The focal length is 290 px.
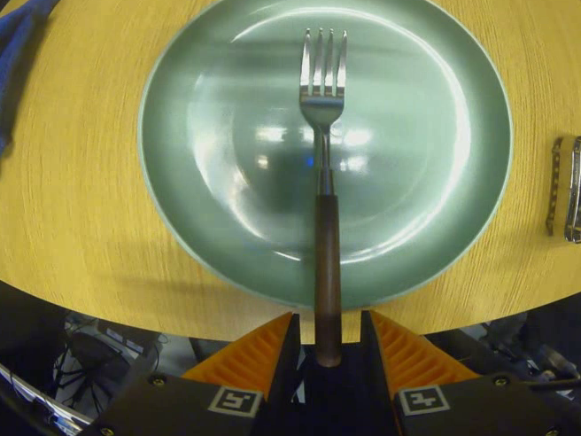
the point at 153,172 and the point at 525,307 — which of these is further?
the point at 525,307

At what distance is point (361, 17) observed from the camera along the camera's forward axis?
0.120 meters

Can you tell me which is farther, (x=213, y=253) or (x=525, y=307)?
(x=525, y=307)

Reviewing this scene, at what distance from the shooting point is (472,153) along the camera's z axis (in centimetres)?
13.8

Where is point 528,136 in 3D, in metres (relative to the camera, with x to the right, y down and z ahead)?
(0.172, -0.068, 0.152)

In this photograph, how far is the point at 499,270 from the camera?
0.574 ft

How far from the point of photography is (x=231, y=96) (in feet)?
0.436

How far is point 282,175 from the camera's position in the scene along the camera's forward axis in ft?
0.471

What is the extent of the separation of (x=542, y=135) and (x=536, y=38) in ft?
0.355

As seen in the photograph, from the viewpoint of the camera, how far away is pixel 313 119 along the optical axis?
13.3 cm

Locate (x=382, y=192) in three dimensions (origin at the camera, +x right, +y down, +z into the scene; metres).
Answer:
(0.048, -0.015, 0.148)

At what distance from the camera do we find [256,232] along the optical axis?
148 millimetres

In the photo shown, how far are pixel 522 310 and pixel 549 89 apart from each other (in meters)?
0.228

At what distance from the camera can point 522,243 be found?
0.171 m

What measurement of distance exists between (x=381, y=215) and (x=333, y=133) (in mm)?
56

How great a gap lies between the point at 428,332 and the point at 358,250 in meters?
0.107

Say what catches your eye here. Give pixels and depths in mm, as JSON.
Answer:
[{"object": "round wooden table", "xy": [89, 228], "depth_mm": 154}, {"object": "green plate", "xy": [434, 228], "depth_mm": 147}, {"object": "fork", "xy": [324, 95], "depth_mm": 130}]

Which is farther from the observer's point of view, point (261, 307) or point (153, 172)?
point (261, 307)
